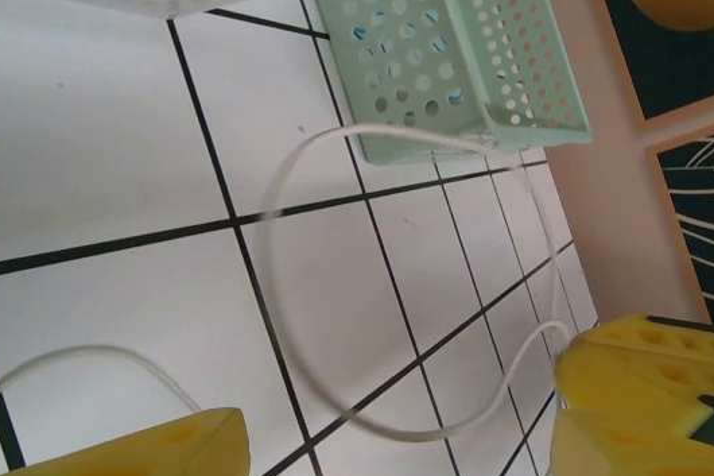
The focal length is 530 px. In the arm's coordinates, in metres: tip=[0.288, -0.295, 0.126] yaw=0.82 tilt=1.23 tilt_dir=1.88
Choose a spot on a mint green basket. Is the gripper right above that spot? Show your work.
Mint green basket: pixel (462, 57)
Spot straight below the gripper: (75, 470)
Offset right in the image ≈ 0.092 m
Offset up in the image ≈ 0.193 m
Image right, in the arm's axes = (cos(yaw), sin(yaw)) = (cos(0.82), sin(0.82)) = (0.682, 0.731)
Image up, in the arm's axes = (-sin(yaw), cos(yaw)) = (-0.731, 0.682)
Move = offset right × image right + offset up × image up = 0.092 × (0.682, 0.731) + 0.193 × (-0.731, 0.682) = (-0.078, 0.199) m
Goal = tip + move = (0.288, -0.295) + (-0.078, 0.199) = (0.210, -0.096) m
Length of the move = √((-0.078)² + 0.199²) = 0.214 m
Lined up (within 0.02 m)? 0.214 ≥ 0.02, so no
